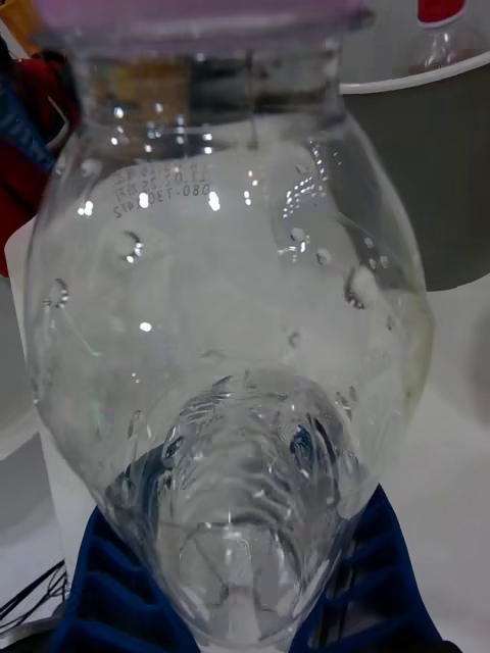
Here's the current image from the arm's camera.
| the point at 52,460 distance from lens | 45.2 centimeters. |
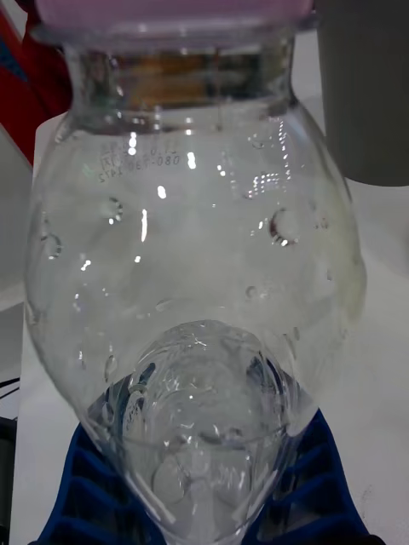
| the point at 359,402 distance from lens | 24.7 centimeters. |
